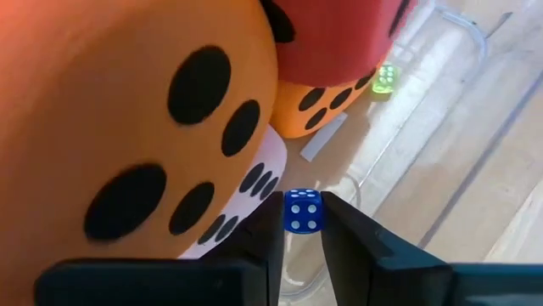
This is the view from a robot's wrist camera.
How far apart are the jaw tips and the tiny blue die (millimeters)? 11
